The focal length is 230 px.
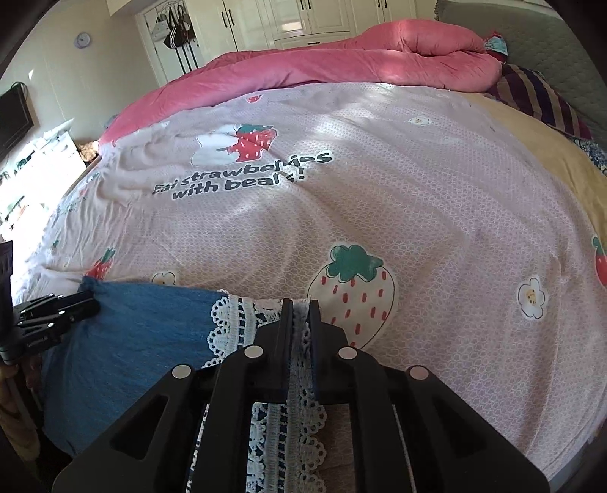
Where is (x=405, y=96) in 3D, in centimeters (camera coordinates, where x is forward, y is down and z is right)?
(34.2, -29.4, 19.9)

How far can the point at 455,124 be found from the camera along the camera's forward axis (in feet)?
0.795

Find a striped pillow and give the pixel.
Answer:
[538, 99]

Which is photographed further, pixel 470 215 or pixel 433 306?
pixel 470 215

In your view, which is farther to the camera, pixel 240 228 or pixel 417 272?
pixel 240 228

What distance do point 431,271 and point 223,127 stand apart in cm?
40.3

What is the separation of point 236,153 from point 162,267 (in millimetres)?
191

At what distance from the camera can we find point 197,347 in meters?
0.109

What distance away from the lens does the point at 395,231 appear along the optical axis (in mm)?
157

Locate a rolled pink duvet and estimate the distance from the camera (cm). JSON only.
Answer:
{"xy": [341, 57], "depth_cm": 44.9}

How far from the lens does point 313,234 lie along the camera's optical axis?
17.1 cm

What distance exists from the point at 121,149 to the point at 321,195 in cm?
74.0

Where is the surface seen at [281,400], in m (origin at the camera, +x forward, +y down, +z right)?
(0.061, 0.046, -0.006)

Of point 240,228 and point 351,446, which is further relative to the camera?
point 240,228

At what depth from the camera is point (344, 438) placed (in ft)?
0.271

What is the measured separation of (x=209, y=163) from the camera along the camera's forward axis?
297 millimetres

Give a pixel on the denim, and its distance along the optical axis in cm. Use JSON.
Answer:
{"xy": [132, 341], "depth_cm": 12.2}

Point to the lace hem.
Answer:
[235,322]

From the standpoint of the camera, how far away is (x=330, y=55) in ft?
1.478

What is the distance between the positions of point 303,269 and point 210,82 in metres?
0.658

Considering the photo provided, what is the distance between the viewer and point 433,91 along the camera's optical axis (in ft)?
1.286
